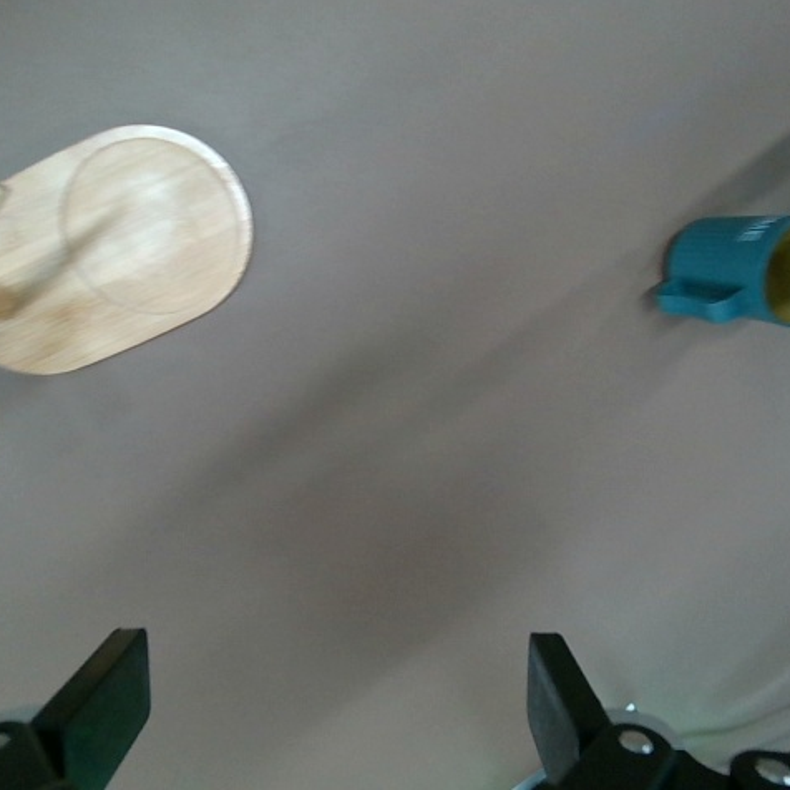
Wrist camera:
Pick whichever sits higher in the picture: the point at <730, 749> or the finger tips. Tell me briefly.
The finger tips are higher in the picture.
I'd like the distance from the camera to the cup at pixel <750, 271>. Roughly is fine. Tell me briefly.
It's roughly 44 centimeters from the lens.
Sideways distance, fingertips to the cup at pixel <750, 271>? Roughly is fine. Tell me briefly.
Roughly 27 centimeters right.
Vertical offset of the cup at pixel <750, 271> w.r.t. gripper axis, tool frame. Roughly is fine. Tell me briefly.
Approximately 13 centimeters up.
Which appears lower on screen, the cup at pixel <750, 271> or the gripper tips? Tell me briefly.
In the camera image, the gripper tips appear lower than the cup at pixel <750, 271>.
